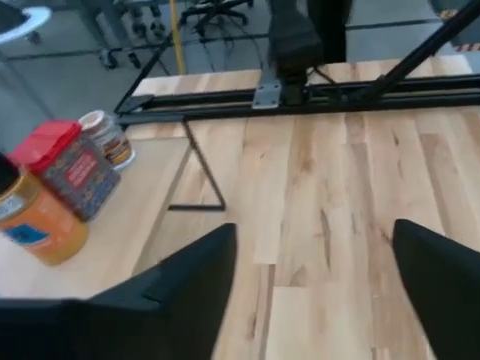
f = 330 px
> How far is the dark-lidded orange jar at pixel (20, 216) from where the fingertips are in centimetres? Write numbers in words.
twenty-six centimetres
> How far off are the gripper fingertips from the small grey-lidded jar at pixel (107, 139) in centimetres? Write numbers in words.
thirty-two centimetres
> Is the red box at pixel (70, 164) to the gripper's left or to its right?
left
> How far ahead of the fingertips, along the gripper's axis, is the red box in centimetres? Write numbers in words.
nineteen centimetres
